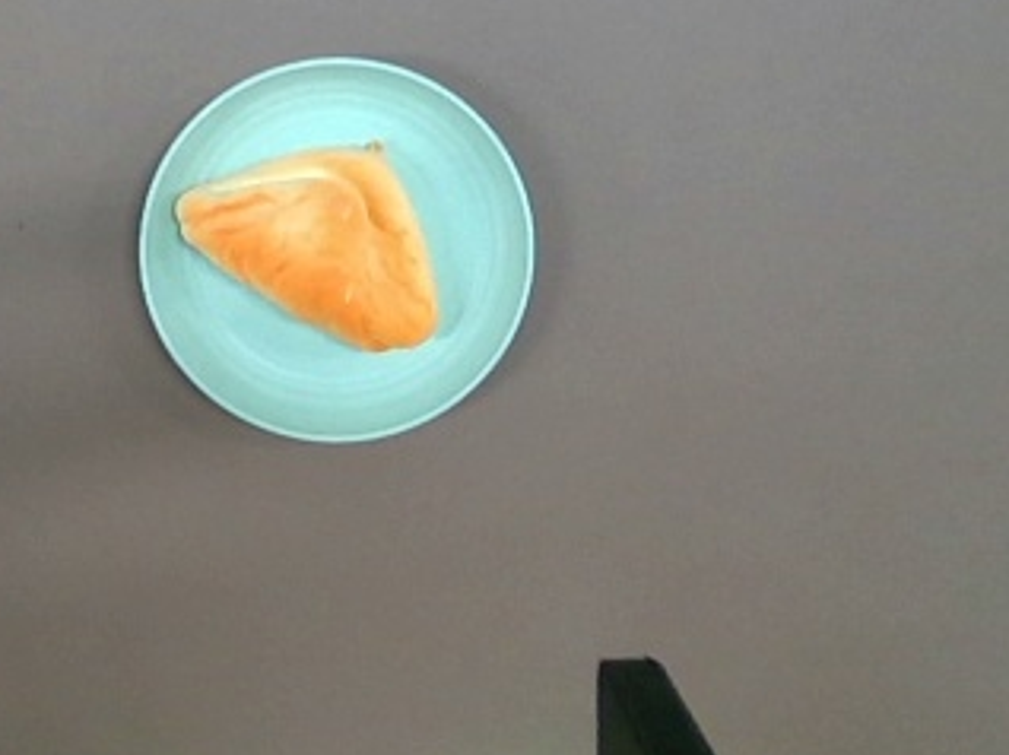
**Judging by the image, how wide do you think the green plate is in meters? Digits only.**
0.201

**Estimate how far from the lens the green plate is. Measure in meters. Digits only.**
0.643

